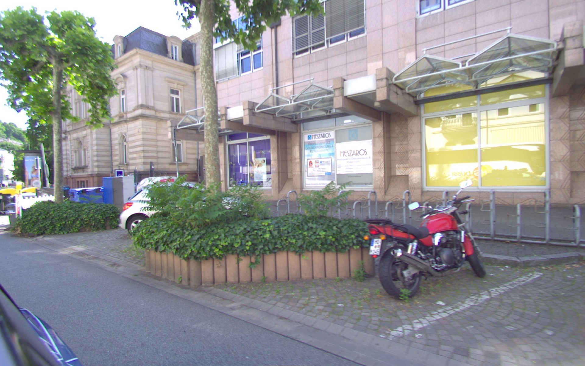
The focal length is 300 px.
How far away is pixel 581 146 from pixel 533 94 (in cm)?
202

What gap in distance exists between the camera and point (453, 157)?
36.3ft

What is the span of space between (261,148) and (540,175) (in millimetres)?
11962

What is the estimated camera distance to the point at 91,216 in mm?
9862

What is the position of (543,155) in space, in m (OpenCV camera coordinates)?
(8.06, -0.82, 9.58)

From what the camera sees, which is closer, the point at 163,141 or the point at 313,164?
the point at 313,164

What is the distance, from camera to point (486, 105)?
391 inches

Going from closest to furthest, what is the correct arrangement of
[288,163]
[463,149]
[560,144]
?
[560,144] < [463,149] < [288,163]

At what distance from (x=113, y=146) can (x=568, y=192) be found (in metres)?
32.2

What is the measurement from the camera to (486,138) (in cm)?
1047

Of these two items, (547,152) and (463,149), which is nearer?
(547,152)

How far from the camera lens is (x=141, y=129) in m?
25.7

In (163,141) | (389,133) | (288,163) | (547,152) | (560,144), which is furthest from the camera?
(163,141)

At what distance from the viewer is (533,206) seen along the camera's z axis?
898cm

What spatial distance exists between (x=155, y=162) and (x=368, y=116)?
21.3 metres

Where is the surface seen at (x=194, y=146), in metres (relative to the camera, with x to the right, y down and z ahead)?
(-9.15, -3.41, 29.85)

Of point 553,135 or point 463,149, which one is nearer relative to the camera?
point 553,135

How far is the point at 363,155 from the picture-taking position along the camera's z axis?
1254cm

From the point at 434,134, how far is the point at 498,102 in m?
2.23

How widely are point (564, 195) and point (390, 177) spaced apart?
17.2 ft

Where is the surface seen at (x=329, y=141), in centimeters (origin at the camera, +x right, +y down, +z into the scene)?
(185, -174, 1355)

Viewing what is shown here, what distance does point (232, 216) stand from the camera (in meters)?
4.84

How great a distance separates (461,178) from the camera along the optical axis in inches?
431
